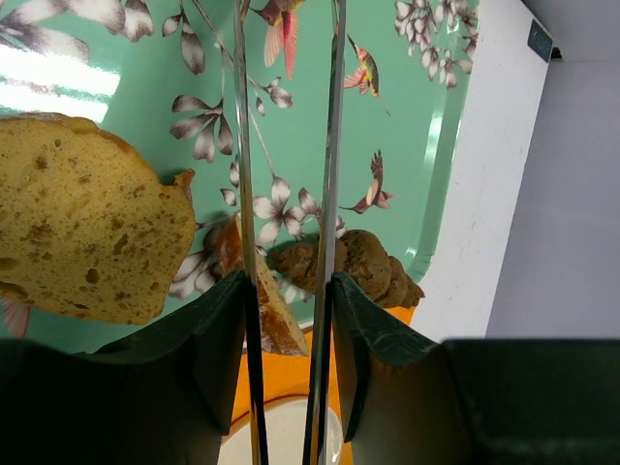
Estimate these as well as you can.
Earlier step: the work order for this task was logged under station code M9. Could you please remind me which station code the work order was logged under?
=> The work order was logged under station code M9.
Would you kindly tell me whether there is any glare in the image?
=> Yes, there is a bright reflection near the upper left.
Which of these two is further from the camera: the tan bread slice at column 88, row 233, the point at column 378, row 129? Answer in JSON.
=> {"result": "point at column 378, row 129"}
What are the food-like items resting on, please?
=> A green patterned tray
How far does the point at column 384, row 71 lie from the point of view of this shot? Report lengths in centimeters. Answer in JSON.
=> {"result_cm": 31.7}
What's the 3D distance the tan bread slice at column 88, row 233 to the point at column 384, row 71? Report lengths in centimeters. Answer in JSON.
=> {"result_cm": 26.0}
What's the camera's distance to the point at column 543, row 99? Report lengths in centimeters. Answer in JSON.
=> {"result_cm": 65.9}
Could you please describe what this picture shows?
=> A gripper with dark jaws and two long metallic strips is held above a green tray patterned with leaves and birds, on which there are bread-like slices and a lumpy brown item.
